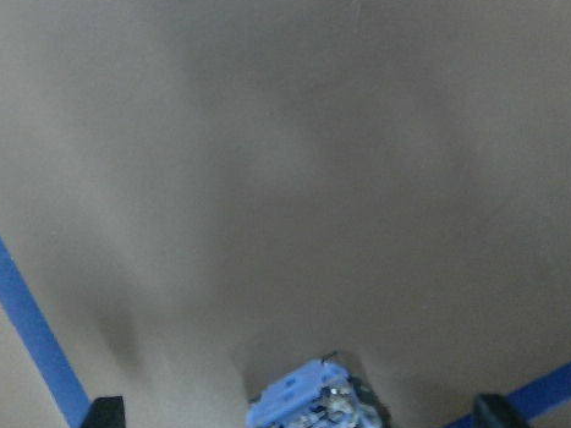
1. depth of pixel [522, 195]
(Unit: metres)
0.170 metres
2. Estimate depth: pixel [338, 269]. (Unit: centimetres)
17.3 centimetres
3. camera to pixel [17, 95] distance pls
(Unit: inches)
6.8 inches
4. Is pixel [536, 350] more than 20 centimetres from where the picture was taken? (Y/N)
N
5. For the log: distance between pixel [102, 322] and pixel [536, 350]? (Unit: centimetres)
13.2 centimetres
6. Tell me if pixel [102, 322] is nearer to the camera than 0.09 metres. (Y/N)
N
